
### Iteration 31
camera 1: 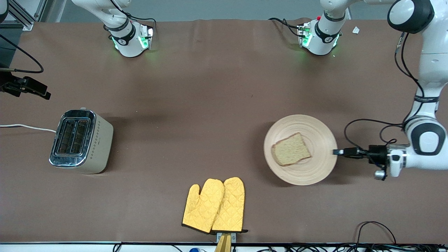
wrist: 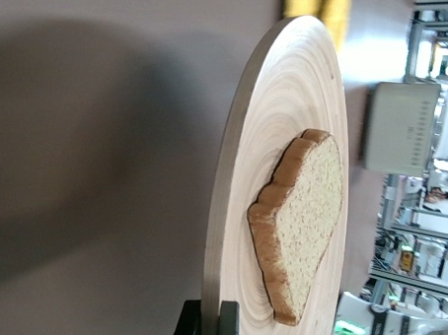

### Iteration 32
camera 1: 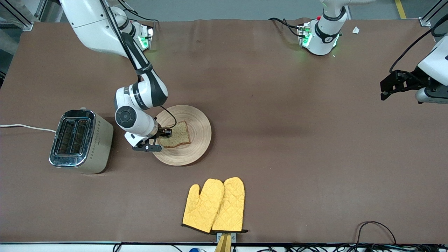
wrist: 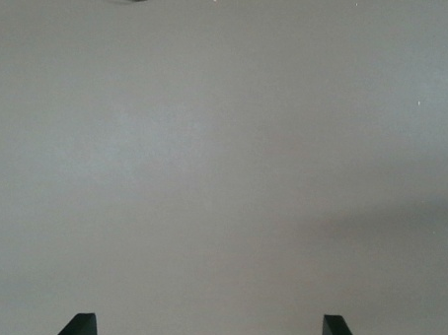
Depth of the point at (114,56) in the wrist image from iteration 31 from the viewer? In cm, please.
26.0
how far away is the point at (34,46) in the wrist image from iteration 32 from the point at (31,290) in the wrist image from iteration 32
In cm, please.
42.1
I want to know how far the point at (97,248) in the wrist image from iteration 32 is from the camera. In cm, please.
65.4
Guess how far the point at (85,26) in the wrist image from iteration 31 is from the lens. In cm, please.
23.8
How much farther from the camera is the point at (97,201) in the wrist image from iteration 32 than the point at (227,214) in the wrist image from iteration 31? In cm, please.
50.4
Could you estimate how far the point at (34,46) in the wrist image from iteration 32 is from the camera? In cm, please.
65.3
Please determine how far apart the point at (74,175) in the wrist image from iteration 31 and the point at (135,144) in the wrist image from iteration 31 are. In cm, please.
5.8
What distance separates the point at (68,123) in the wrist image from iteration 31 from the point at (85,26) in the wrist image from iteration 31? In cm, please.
5.9
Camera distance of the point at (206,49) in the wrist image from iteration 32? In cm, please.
62.3
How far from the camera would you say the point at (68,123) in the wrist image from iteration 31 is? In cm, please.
23.6
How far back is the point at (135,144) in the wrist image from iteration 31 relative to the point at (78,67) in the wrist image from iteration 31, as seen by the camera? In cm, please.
5.2
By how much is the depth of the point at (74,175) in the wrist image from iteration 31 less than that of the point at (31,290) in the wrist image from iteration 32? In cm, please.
42.6
